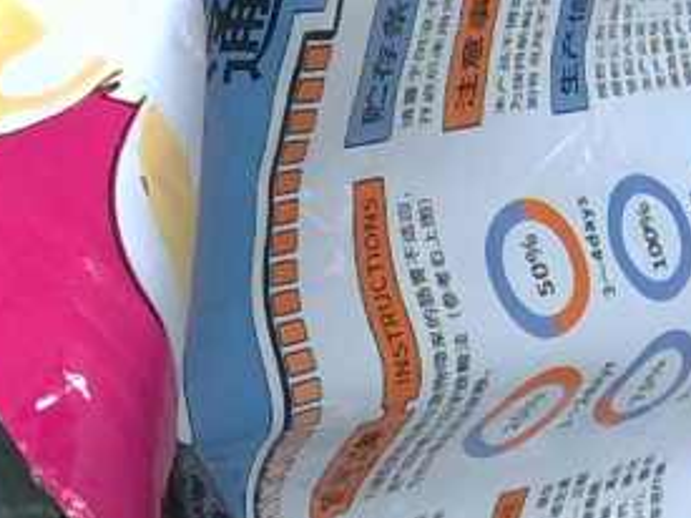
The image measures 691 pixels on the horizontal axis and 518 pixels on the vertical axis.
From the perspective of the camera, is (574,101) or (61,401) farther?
(574,101)

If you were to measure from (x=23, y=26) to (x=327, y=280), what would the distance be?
6.9 centimetres

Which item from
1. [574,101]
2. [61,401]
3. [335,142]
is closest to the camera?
[61,401]

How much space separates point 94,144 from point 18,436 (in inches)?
1.31

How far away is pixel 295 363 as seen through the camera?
172 mm

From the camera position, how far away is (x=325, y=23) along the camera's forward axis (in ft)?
0.54

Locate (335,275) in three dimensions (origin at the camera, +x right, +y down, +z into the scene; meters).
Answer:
(-0.002, 0.003, 0.177)

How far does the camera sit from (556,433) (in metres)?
0.22

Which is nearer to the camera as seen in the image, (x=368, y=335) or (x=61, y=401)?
(x=61, y=401)

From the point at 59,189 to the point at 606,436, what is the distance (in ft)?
0.51

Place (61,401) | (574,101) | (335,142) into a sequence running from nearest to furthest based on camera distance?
(61,401) → (335,142) → (574,101)

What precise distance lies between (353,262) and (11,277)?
8.0 centimetres

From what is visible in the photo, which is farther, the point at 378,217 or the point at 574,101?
the point at 574,101

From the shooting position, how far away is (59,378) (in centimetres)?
10.2

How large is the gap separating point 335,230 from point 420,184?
0.068 feet

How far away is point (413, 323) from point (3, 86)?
0.289 feet

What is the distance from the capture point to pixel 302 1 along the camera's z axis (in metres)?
0.16

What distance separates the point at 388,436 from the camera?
7.47 inches

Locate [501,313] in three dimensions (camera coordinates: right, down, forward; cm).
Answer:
(2.6, 1.0, 20.0)

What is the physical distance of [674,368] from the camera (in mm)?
235

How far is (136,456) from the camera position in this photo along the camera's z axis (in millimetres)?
102

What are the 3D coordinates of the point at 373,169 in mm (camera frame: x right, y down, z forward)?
(4, -14, 182)

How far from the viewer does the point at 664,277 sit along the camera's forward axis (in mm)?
228
